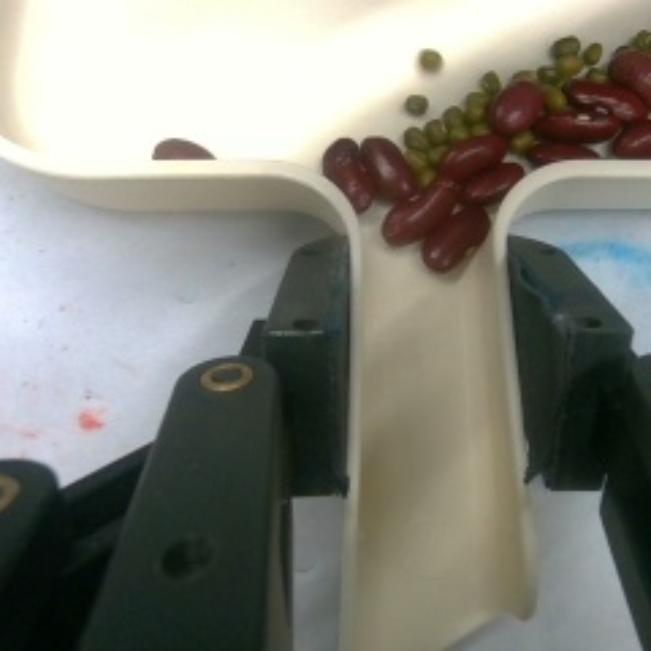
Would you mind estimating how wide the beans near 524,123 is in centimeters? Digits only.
1.1
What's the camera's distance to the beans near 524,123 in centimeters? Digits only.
10.5
